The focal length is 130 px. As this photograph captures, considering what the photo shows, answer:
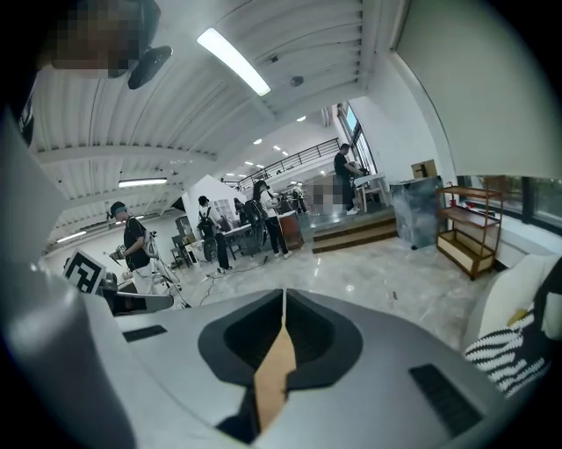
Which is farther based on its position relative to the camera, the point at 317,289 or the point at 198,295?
the point at 198,295

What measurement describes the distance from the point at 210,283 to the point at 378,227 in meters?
3.230

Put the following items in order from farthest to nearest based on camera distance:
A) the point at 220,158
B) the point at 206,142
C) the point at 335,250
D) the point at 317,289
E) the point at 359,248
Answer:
the point at 220,158 > the point at 206,142 > the point at 335,250 > the point at 359,248 > the point at 317,289

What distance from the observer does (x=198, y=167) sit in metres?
3.202

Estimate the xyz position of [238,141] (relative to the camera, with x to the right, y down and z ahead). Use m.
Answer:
(-1.059, -1.949, 2.710)

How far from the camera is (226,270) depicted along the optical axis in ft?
8.809

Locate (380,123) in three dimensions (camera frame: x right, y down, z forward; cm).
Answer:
(181.8, -192.2, 179.9)

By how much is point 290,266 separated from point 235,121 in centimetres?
284.9

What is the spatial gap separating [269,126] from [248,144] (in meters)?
0.627

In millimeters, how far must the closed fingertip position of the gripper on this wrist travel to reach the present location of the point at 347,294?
1288

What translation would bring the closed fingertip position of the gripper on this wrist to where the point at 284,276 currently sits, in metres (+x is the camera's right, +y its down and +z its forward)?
(0.009, 0.672, 1.690)

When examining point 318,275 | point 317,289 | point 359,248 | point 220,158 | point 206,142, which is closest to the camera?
point 317,289

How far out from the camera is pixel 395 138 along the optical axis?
62.34 inches

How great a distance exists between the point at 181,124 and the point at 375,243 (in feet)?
11.916

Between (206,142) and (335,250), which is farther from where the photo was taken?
(206,142)

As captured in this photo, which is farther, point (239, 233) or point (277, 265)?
point (239, 233)

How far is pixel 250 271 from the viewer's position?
232.3 centimetres

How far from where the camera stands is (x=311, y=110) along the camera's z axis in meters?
2.083

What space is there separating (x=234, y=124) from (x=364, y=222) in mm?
3122

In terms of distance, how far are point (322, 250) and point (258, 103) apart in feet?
8.830

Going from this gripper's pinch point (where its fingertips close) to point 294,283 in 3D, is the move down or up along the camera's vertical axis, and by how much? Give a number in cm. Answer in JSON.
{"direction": "down", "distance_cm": 66.9}

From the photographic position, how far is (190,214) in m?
4.033

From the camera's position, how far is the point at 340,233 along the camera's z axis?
7.395 ft

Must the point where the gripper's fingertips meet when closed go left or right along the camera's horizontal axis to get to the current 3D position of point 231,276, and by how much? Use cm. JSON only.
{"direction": "left", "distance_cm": 98.6}

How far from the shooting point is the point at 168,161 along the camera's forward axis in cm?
228.4

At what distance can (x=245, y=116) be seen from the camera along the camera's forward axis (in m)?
2.055

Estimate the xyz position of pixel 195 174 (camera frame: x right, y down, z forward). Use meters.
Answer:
(-2.575, -1.491, 3.315)
